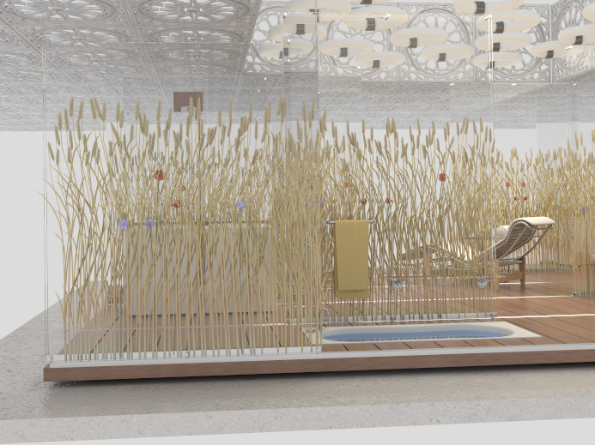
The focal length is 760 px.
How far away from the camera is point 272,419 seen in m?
4.42

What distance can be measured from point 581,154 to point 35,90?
803 centimetres

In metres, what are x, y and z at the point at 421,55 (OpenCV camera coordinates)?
(1.05, -1.42, 6.43)

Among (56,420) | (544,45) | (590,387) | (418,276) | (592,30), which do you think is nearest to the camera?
(56,420)

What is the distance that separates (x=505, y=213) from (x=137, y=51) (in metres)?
6.83

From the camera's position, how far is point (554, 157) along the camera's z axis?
10.5 m

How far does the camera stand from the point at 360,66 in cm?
637

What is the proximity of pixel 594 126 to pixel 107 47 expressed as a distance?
5285 mm

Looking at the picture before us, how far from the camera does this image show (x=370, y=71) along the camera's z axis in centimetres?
638

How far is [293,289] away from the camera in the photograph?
201 inches

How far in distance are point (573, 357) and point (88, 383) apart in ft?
10.8

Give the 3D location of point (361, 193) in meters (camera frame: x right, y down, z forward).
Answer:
(0.53, -0.25, 6.40)

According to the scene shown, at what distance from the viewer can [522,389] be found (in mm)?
4800

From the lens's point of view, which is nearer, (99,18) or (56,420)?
(56,420)

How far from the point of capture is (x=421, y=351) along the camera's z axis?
206 inches

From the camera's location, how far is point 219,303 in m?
5.04

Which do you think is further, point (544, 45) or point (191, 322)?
point (544, 45)

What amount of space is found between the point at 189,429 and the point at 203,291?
97cm

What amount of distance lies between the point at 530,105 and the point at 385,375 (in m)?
6.40

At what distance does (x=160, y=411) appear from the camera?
4.37 metres

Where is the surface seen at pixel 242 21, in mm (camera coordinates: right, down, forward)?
(-365, -1335, 5003)

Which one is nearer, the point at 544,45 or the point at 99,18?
the point at 99,18

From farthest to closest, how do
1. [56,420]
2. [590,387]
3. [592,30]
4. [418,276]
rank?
[592,30] → [418,276] → [590,387] → [56,420]
